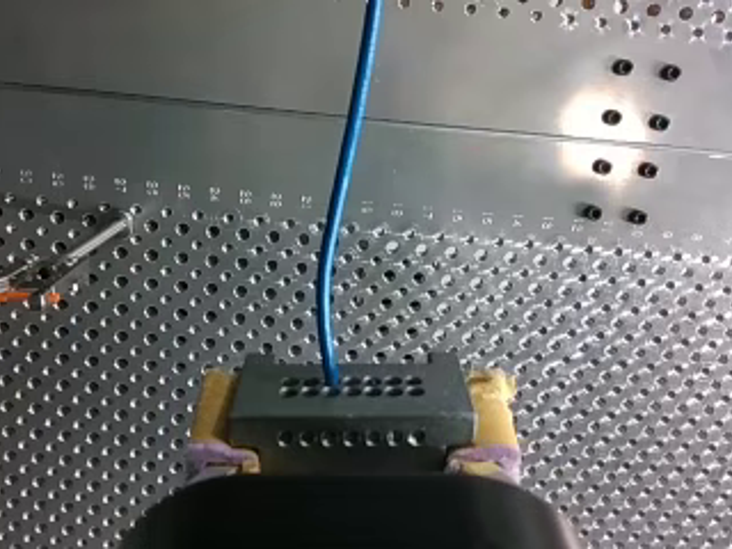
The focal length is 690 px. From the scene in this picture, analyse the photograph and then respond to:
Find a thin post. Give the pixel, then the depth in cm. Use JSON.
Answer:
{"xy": [101, 241], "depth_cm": 40.1}

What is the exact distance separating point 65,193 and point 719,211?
1.398 feet

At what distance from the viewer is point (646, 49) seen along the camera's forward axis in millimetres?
432

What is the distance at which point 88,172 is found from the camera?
43.9 centimetres

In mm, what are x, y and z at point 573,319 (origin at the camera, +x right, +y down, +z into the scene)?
(143, 31, 480)

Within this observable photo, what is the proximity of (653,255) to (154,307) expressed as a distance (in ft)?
1.11

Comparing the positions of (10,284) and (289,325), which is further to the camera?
(289,325)

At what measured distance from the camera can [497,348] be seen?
19.05 inches

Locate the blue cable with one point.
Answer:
[337, 207]

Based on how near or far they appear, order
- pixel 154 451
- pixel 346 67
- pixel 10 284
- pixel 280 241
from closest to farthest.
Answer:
pixel 10 284 < pixel 346 67 < pixel 280 241 < pixel 154 451

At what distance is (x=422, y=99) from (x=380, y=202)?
6.9 cm

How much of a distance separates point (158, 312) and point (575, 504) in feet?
1.11

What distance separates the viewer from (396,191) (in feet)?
1.48

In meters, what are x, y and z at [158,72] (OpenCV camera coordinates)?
(-0.127, -0.124, 0.424)

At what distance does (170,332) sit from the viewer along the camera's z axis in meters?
0.47

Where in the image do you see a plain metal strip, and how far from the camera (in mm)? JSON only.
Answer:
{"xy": [204, 138], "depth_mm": 436}

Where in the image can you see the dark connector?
(351, 396)

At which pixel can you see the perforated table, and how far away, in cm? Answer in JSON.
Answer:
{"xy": [600, 378], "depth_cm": 49.4}

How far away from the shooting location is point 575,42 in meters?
0.43

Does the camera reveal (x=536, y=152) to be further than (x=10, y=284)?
Yes

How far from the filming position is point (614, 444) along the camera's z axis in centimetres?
50.9

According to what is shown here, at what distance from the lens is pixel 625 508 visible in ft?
1.72
